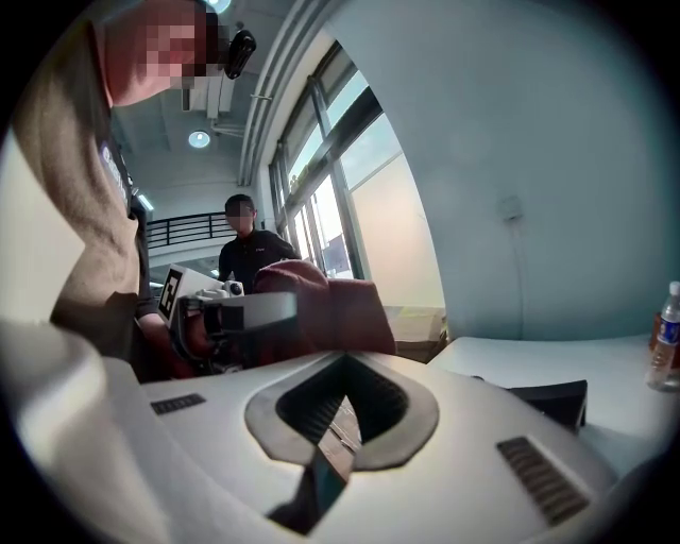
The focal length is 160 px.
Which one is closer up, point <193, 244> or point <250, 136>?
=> That would be point <250, 136>.
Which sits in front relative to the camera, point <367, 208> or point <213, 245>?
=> Point <367, 208> sits closer.
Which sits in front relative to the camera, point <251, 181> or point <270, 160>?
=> Point <270, 160>, I think.
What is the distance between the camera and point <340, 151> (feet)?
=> Estimated at 5.0 ft.
